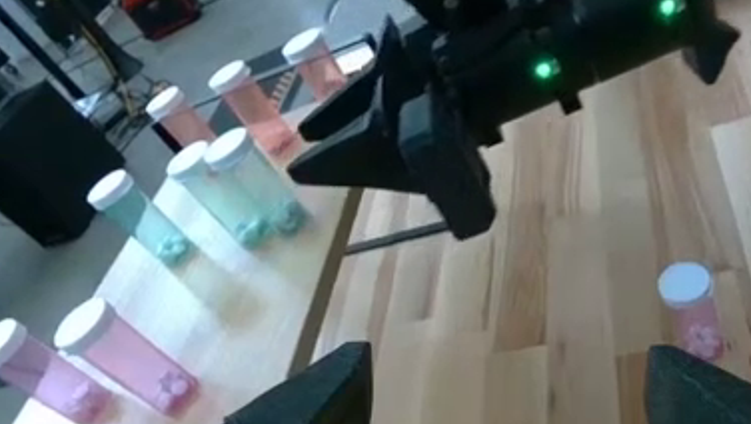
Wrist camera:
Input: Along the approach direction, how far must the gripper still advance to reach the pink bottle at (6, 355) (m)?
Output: 0.17 m
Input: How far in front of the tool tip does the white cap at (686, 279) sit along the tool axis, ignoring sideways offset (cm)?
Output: 22 cm
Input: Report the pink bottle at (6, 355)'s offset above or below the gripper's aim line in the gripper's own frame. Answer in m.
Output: 0.09 m down
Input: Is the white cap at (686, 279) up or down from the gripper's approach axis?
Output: down
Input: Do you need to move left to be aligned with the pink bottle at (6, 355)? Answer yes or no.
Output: yes
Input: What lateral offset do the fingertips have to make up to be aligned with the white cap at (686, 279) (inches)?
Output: 4 in right
